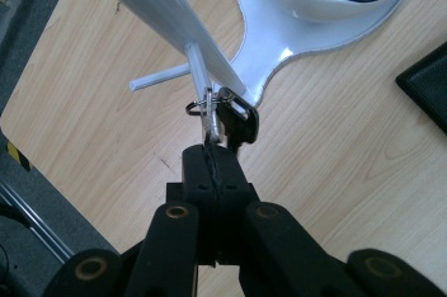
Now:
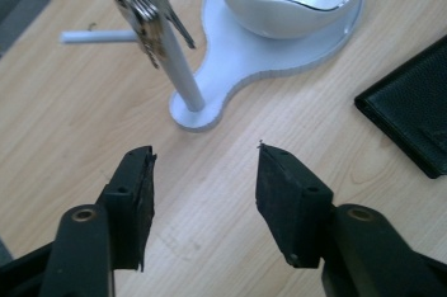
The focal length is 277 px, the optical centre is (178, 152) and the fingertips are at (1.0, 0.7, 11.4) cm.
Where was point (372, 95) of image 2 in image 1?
[414, 76]
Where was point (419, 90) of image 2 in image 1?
out of view
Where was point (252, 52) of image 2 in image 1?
[291, 33]
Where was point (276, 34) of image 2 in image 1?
[316, 19]
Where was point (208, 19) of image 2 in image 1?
[245, 1]
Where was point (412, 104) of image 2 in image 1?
out of view
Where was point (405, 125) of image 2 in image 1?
[444, 106]
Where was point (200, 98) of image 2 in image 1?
[239, 85]
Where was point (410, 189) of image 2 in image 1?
[441, 162]
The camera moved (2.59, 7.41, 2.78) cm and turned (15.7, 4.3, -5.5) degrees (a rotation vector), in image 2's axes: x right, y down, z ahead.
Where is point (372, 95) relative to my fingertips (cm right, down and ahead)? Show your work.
Same point in image 1: (414, 76)
Lens distortion: small
Corrected for the turn = (414, 76) rotated by (-15.7, -4.3, 5.5) degrees = (377, 176)
Disparity in y = 176 - 95 = 81 px
Pixels from centre = 176 - 152 = 24 px
Depth = (focal length * move down - pixels from centre * move ahead) / disparity = (277 * 7.41 - 24 * 2.78) / 81 = (2052.57 - 66.72) / 81 = 1985.85 / 81 = 24.5 cm
Right of the camera ~ 17.5 cm
Down from the camera ~ -5.1 cm
From the fingertips = (right, down, depth) - fingertips = (17.5, -5.1, 24.5) - (1.0, 0.7, 11.4) = (16.5, -5.8, 13.1) cm
Between the fingers? no
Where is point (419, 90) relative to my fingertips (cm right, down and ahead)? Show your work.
Same point in image 1: out of view, so can't triangulate
Estimated depth ~ 24.0 cm
Right of the camera ~ 21.2 cm
Down from the camera ~ -5.4 cm
From the fingertips = (right, down, depth) - fingertips = (21.2, -5.4, 24.0) - (1.0, 0.7, 11.4) = (20.2, -6.1, 12.6) cm
Between the fingers? no
